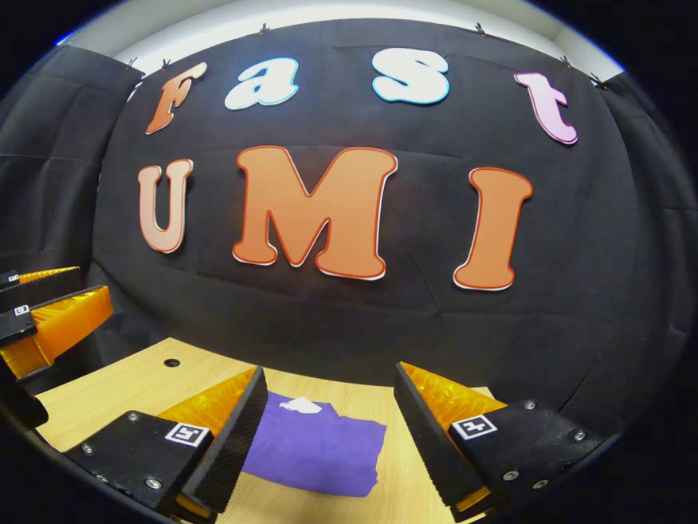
- farther from camera (point 478,373 vs point 467,250): Point 478,373.
- lens-to-table seen at 128,388 distance: 15 in.
- depth of point 453,399: 4 in.
- line length the table seen at 128,388 to point 467,250: 36 in.
